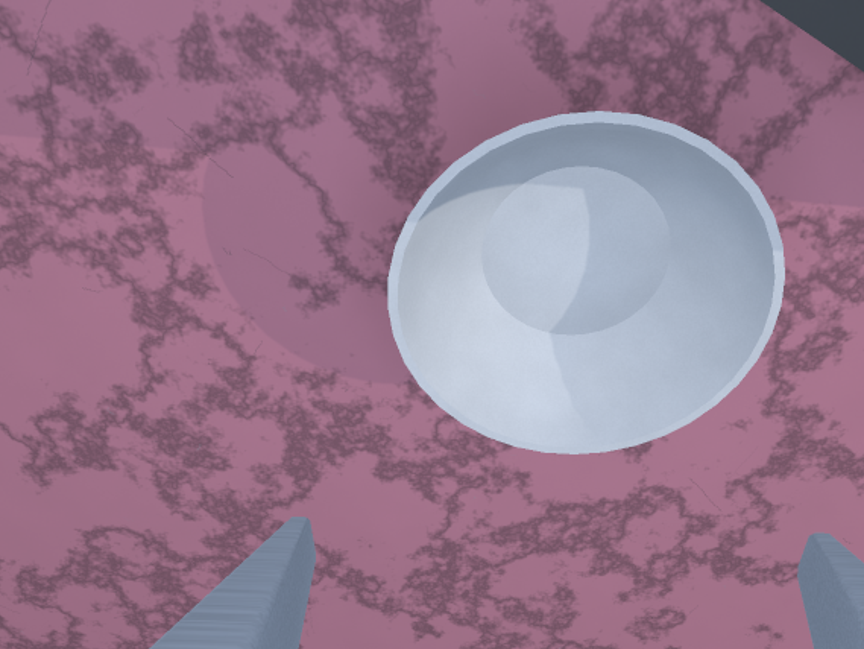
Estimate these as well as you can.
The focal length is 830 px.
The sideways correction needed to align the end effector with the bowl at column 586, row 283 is 0.016 metres to the right.
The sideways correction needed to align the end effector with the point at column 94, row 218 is 0.147 metres to the left.
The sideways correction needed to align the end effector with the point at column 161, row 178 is 0.122 metres to the left.
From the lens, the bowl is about 0.284 metres away.
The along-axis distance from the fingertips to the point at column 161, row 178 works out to 0.145 metres.
